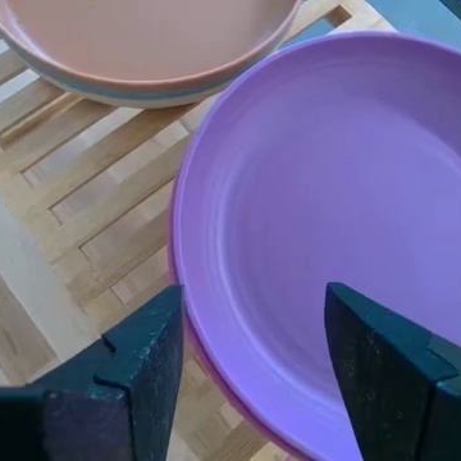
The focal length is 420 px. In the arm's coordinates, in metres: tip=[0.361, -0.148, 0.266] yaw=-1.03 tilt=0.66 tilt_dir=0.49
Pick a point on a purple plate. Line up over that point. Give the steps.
Purple plate: at (402, 219)
Where the gripper would land: (237, 321)
Gap right in the image ≈ 0.081 m
Gap up in the image ≈ 0.050 m
Image right, in the arm's axes = (cos(yaw), sin(yaw)) = (cos(-1.03), sin(-1.03)) = (0.515, -0.857)
Image up, in the arm's axes = (-sin(yaw), cos(yaw)) = (0.857, 0.515)
Move = gap right × image right + gap up × image up = 0.081 × (0.515, -0.857) + 0.050 × (0.857, 0.515) = (0.085, -0.044) m
Goal = tip + move = (0.361, -0.148) + (0.085, -0.044) = (0.446, -0.192) m
Length of the move = √(0.085² + (-0.044)²) = 0.096 m
Lined up already (within 0.02 m)? 0.096 ≥ 0.02, so no
